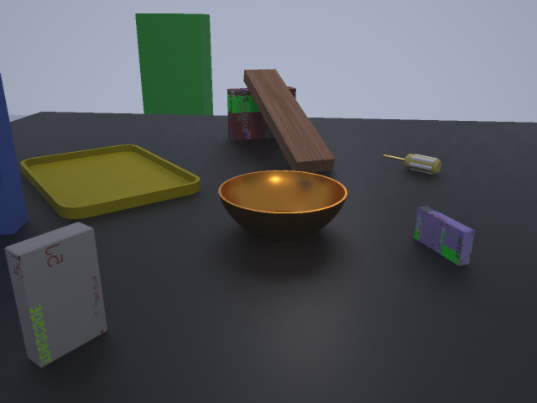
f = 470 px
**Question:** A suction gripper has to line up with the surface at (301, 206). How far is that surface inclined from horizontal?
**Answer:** 46°.

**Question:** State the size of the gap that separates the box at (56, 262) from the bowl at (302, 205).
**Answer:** 14.5 centimetres.

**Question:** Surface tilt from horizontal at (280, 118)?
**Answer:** 21°.

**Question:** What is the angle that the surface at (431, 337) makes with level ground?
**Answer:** 0°.

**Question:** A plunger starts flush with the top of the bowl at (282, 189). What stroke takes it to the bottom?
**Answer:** 3.7 centimetres.

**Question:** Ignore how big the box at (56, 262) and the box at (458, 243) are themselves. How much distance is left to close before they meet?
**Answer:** 27.8 centimetres.

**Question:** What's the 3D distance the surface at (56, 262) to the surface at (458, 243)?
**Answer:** 30.3 centimetres.

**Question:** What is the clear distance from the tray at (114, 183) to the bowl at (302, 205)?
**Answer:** 8.3 centimetres.

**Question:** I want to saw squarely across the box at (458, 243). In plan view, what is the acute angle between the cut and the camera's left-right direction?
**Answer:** 22°.

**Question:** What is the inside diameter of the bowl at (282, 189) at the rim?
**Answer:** 11.8 centimetres.

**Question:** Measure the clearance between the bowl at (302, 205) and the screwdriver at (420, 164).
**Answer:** 20.1 centimetres.

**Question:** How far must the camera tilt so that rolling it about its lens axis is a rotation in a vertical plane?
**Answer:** 21°.

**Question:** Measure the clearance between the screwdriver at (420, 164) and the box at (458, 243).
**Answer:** 20.1 centimetres.

